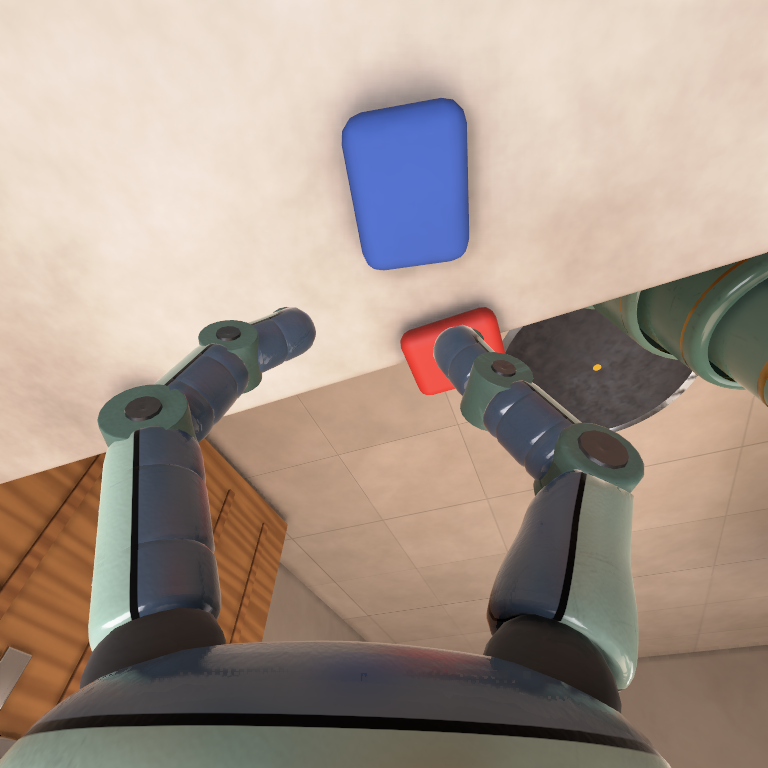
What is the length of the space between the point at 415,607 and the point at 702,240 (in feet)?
9.109

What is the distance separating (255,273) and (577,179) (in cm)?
17.7

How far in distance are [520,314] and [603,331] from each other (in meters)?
1.188

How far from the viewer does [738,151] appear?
7.60 inches

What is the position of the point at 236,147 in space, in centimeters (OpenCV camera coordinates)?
(-7.1, -11.3, 19.6)

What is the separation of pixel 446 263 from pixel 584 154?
8.2 cm

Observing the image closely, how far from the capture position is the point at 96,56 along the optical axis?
17.5 centimetres

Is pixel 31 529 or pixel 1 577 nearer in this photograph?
pixel 1 577

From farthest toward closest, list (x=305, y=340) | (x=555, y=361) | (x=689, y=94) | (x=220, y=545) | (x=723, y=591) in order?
1. (x=723, y=591)
2. (x=220, y=545)
3. (x=555, y=361)
4. (x=689, y=94)
5. (x=305, y=340)

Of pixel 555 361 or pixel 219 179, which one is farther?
pixel 555 361

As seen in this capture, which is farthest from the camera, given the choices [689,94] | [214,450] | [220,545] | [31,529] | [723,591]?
[723,591]

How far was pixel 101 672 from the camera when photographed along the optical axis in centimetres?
3.5

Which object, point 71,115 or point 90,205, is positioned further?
point 90,205

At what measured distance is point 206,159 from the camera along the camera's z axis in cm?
19.9

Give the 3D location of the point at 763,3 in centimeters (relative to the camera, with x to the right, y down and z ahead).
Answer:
(14.9, -15.0, 16.1)

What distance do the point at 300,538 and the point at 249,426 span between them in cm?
80.7

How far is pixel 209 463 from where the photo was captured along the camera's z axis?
156.0 centimetres

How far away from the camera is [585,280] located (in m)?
0.236

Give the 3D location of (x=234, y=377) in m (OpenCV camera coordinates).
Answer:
(-0.026, -0.001, 0.072)

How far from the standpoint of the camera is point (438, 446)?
161.7 cm

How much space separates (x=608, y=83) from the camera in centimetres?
17.8

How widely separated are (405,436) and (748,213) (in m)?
1.408

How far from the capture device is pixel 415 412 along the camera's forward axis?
150.3cm
